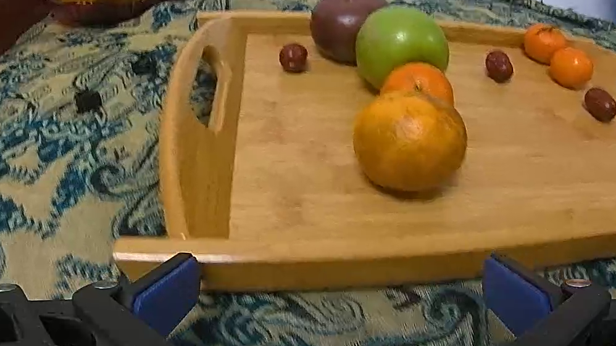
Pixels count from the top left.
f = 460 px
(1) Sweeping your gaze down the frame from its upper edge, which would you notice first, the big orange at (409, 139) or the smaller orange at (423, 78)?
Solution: The smaller orange.
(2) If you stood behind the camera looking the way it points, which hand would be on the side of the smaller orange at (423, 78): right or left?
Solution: Right.
